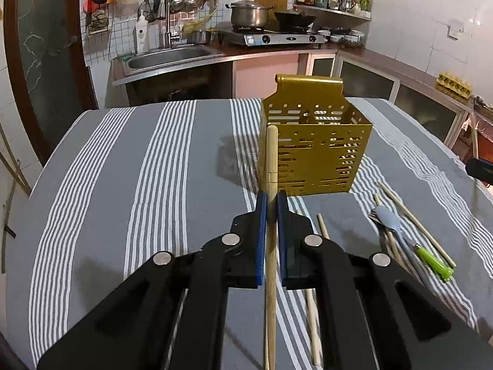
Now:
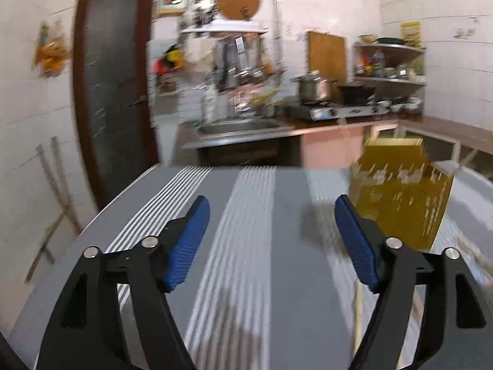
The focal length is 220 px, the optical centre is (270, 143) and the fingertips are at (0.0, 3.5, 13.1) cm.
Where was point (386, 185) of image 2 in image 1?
[301, 125]
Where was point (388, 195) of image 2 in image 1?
[303, 136]
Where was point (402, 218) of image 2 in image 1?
[316, 160]
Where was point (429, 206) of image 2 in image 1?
[347, 150]
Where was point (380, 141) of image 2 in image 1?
[297, 78]
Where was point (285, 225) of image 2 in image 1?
[203, 161]
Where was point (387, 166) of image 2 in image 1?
[301, 106]
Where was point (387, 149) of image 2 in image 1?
[304, 86]
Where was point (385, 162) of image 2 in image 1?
[299, 101]
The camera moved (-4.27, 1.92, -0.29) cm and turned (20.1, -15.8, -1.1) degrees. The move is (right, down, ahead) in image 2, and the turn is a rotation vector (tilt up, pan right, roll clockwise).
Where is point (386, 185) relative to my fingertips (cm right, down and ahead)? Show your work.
Match in image 1: (301, 125)
Lens distortion: too large to triangulate
Depth ≈ 23.6 cm
Right of the camera ≈ 14.0 cm
Down from the camera ≈ 5.0 cm
Offset = (right, down, depth) - fingertips = (14.0, 5.0, 23.6) - (0.0, 3.5, 13.1) = (14.0, 1.5, 10.5) cm
Would the fingertips close on that exact spot? no
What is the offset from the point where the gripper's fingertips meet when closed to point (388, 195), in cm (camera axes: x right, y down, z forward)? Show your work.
Match in image 1: (303, 136)
Lens distortion: too large to triangulate
Depth ≈ 23.9 cm
Right of the camera ≈ 14.6 cm
Down from the camera ≈ 6.4 cm
Offset = (right, down, depth) - fingertips = (14.6, 6.4, 23.9) - (0.0, 3.5, 13.1) = (14.6, 2.9, 10.8) cm
Would the fingertips close on that exact spot? no
